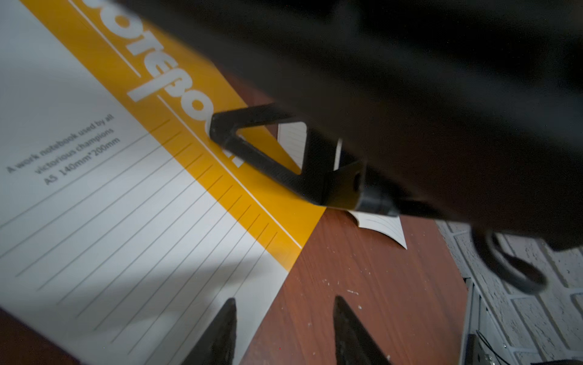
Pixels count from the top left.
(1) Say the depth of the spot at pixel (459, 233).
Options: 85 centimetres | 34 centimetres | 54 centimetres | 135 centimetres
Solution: 54 centimetres
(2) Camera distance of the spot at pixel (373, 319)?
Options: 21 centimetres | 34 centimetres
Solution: 21 centimetres
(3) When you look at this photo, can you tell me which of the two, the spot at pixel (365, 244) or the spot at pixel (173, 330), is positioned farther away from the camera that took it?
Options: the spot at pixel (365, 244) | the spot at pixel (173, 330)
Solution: the spot at pixel (365, 244)
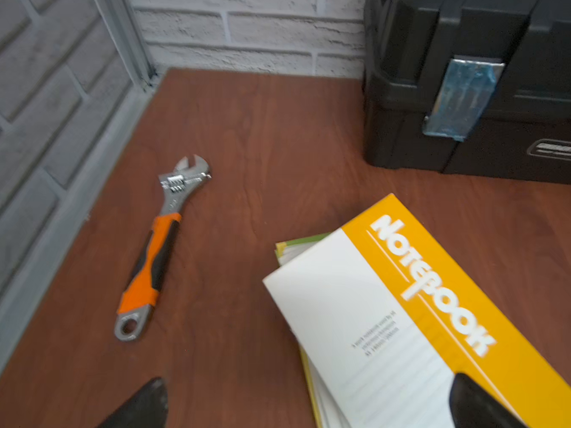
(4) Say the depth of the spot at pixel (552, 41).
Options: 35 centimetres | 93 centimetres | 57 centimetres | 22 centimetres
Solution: 22 centimetres
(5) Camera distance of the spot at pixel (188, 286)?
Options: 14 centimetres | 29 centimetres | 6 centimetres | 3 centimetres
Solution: 29 centimetres
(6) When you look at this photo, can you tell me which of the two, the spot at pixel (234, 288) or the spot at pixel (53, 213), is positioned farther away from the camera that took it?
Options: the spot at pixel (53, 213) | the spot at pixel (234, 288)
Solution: the spot at pixel (53, 213)
